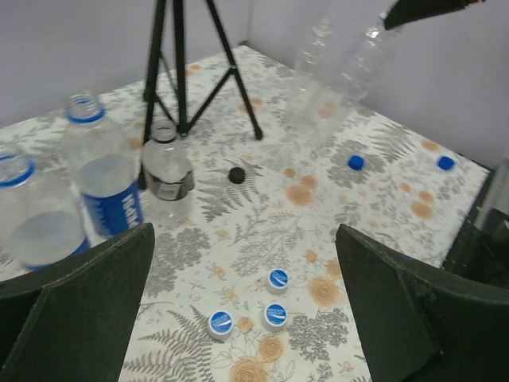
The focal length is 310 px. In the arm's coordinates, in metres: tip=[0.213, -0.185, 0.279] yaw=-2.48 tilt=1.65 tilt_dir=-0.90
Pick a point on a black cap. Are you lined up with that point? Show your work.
Black cap: at (237, 174)
Where the gripper would land if lowered straight down: (217, 376)
Offset right in the image ~ 0.010 m
Offset up in the image ~ 0.303 m
Image right, in the arm's axes = (cos(yaw), sin(yaw)) = (cos(-2.48), sin(-2.48)) = (-0.789, -0.614)
Image up, in the arm's axes = (-sin(yaw), cos(yaw)) = (0.614, -0.789)
Move = offset right * image right + offset up * image up = 0.010 * (-0.789, -0.614) + 0.303 * (0.614, -0.789) = (0.178, -0.245) m
New position = tip + move = (0.213, -0.185) + (0.178, -0.245) = (0.391, -0.430) m
Distance to move = sqrt(0.178**2 + (-0.245)**2) = 0.303 m
Lined up (within 0.02 m)? 0.303 >= 0.02, so no
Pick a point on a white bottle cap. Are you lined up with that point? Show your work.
White bottle cap: at (219, 328)
Where the gripper would land if lowered straight down: (217, 376)
Offset right in the image ~ -0.002 m
Offset up in the image ~ 0.046 m
Image right, in the arm's axes = (cos(yaw), sin(yaw)) = (cos(-2.48), sin(-2.48)) = (-0.789, -0.614)
Image up, in the arm's axes = (-sin(yaw), cos(yaw)) = (0.614, -0.789)
Move = offset right * image right + offset up * image up = -0.002 * (-0.789, -0.614) + 0.046 * (0.614, -0.789) = (0.030, -0.035) m
New position = tip + move = (0.213, -0.185) + (0.030, -0.035) = (0.243, -0.220) m
Distance to move = sqrt(0.030**2 + (-0.035)**2) = 0.046 m
Lined up (within 0.02 m)? 0.046 >= 0.02, so no
